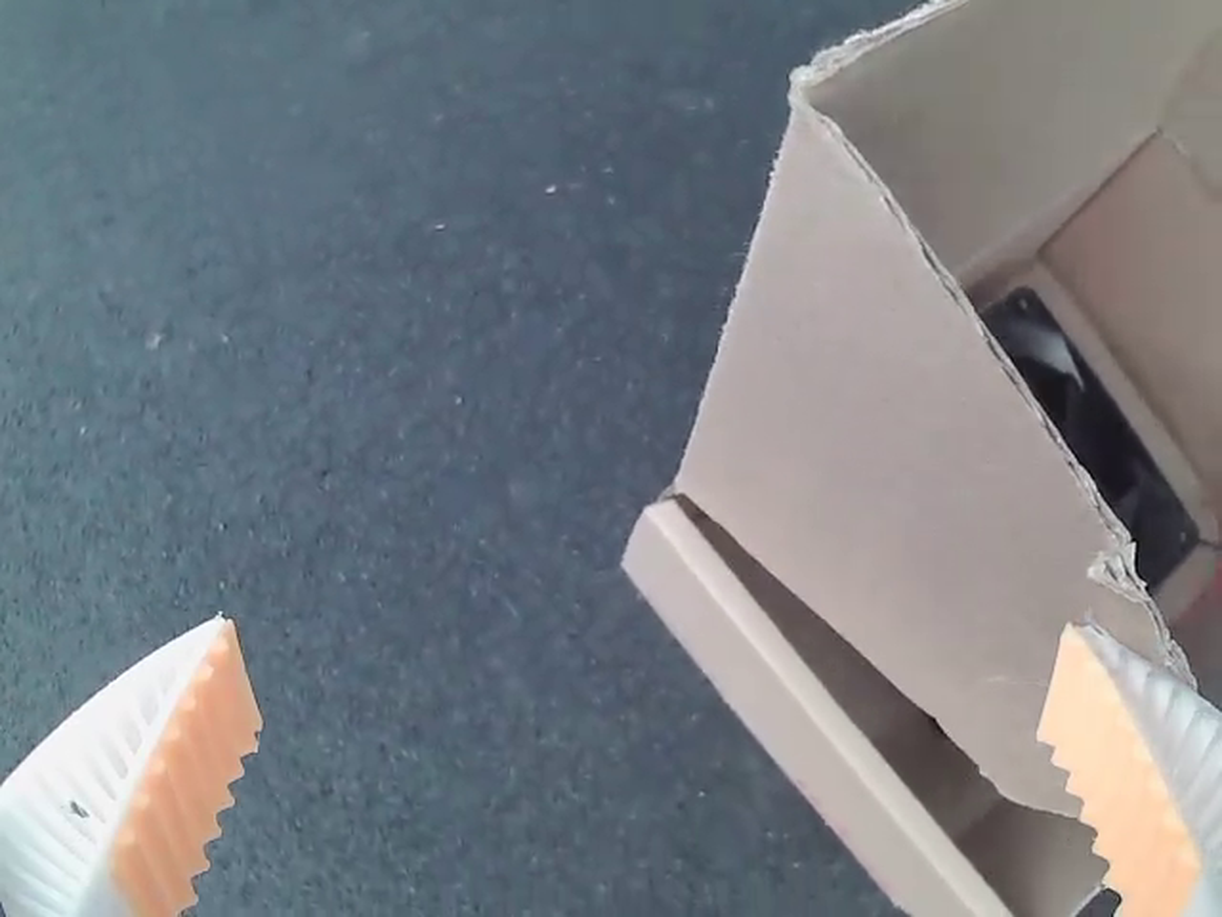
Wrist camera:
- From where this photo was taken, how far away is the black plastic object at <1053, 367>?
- Roughly 29.3 cm
